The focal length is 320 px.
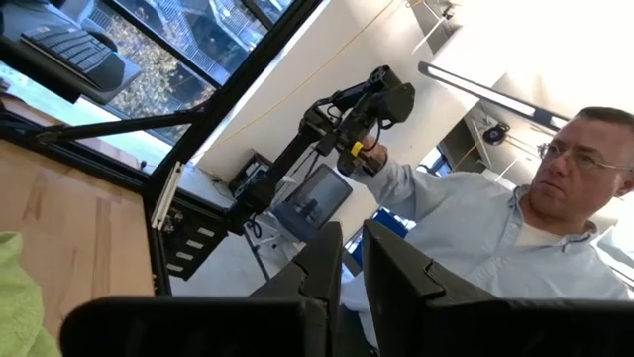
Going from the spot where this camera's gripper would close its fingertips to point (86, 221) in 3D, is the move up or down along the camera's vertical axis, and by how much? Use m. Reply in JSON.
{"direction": "down", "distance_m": 0.049}

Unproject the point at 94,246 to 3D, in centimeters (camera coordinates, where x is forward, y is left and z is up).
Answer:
(51.5, 36.5, -10.4)

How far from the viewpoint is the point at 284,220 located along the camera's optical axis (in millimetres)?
3743

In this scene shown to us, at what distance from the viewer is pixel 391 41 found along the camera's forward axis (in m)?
3.410

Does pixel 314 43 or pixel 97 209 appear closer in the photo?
pixel 97 209

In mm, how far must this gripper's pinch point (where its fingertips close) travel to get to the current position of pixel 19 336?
393

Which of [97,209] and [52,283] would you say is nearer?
[52,283]

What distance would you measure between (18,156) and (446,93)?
3.911 metres

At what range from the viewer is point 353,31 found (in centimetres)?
326.6

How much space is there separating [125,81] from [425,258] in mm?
1268

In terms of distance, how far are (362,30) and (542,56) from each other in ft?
5.726

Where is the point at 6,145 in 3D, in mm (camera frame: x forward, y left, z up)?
(550, 543, 64)

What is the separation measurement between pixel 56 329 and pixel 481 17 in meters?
3.930

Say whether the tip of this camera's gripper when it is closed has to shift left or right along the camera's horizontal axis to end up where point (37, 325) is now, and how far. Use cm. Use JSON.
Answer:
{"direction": "left", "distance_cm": 30.9}

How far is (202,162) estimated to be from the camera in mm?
3371

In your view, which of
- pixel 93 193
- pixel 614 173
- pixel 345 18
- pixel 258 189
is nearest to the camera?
pixel 614 173

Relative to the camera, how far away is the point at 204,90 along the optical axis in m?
3.254

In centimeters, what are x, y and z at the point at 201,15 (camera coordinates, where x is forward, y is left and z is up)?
(296.4, 110.2, 155.3)

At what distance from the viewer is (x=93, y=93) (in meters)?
0.834

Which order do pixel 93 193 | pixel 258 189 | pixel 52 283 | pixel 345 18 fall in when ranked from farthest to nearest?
1. pixel 345 18
2. pixel 258 189
3. pixel 93 193
4. pixel 52 283

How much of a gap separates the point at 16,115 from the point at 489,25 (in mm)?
3795

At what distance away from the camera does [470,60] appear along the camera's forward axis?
344.9 cm

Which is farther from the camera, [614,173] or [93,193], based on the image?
[93,193]

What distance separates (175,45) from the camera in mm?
2998

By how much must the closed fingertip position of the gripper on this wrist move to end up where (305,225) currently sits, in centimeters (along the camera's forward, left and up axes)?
(389.5, 18.8, -52.1)

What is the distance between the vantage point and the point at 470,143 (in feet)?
16.135

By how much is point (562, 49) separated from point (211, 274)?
11.659 feet
